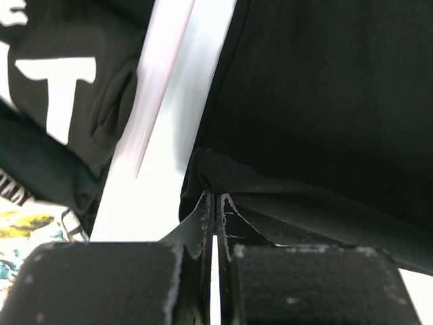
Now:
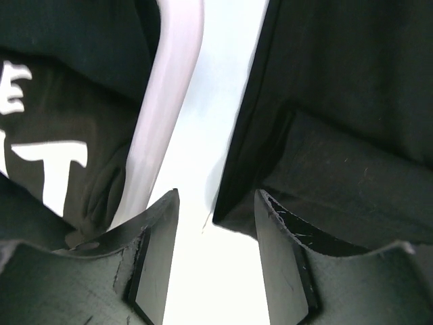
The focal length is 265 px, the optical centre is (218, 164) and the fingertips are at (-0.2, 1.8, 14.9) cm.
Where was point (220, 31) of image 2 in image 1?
out of view
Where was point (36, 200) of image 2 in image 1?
[38, 128]
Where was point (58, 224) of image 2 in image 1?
[62, 153]
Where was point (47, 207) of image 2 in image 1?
[49, 136]
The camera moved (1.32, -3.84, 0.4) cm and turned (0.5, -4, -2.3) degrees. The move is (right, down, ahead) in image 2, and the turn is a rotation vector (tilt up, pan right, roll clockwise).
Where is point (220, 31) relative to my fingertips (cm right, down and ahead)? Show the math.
Match in image 1: out of view, so can't triangulate
Estimated depth: about 17.3 cm
Right of the camera = (x - centre x) * depth / focal length = (220 - 218) * 17.3 / 265 = 0.1 cm
Down from the camera = (y - centre y) * depth / focal length = (31 - 164) * 17.3 / 265 = -8.7 cm
From the fingertips = (right, down, depth) - fingertips = (0.1, -8.7, 17.3) - (-0.2, 1.8, 14.9) = (0.3, -10.5, 2.4) cm
If I closed now, would that point be between the fingertips? no
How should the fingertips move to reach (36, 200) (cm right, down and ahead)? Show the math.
Match in image 1: (38, 128)
Lens distortion: small
Without the rotation = (38, 128) rotated by (-0.5, 4, 2.3) degrees = (65, 125)
Parallax in y = 125 - 200 = -75 px
Pixels from centre = 125 - 164 = -39 px
Depth = (focal length * move down - pixels from centre * move ahead) / parallax = (265 * (-3.84) - (-39) * 0.4) / (-75) = (-1017.6 - (-15.6)) / (-75) = -1002 / (-75) = 13.4 cm
Right of the camera: about -9.4 cm
Down from the camera: about 1.8 cm
From the fingertips = (right, down, depth) - fingertips = (-9.4, 1.8, 13.4) - (-0.2, 1.8, 14.9) = (-9.2, 0.0, -1.5) cm
If I closed now, would that point be between the fingertips? no
